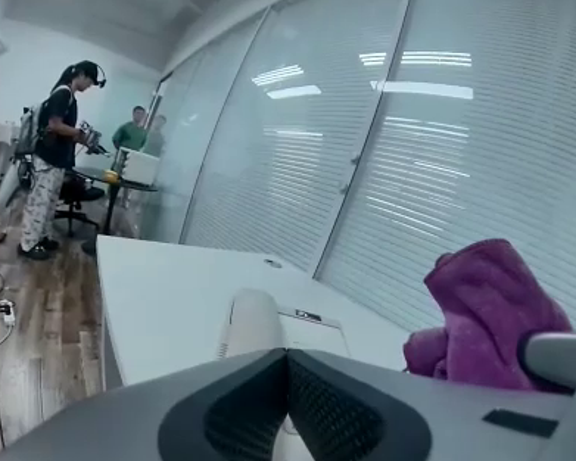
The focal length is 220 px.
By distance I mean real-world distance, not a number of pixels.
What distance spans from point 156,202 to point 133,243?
1.779m

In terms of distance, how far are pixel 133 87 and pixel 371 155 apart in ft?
13.996

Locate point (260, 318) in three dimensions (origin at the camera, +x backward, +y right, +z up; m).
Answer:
(-0.227, -0.030, -0.094)

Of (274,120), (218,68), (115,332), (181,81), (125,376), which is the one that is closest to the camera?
(125,376)

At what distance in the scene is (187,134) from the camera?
1726mm

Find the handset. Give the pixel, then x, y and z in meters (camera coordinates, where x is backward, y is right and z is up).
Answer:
(255, 318), at (-0.225, -0.034, -0.094)

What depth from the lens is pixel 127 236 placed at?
90.98 inches

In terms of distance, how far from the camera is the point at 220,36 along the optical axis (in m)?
1.806

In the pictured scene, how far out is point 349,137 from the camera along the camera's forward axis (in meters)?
0.758

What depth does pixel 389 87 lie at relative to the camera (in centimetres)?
69.0

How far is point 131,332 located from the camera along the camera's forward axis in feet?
0.720

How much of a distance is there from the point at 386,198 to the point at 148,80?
4434mm

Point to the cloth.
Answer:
[491, 305]

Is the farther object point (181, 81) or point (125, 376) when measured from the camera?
point (181, 81)

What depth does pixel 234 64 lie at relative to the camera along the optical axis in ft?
4.734

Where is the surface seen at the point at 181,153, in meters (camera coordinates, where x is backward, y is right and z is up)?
(-1.737, -0.891, 0.654)

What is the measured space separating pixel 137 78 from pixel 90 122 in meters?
1.082

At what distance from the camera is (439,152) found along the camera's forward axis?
22.59 inches

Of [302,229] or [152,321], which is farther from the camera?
[302,229]
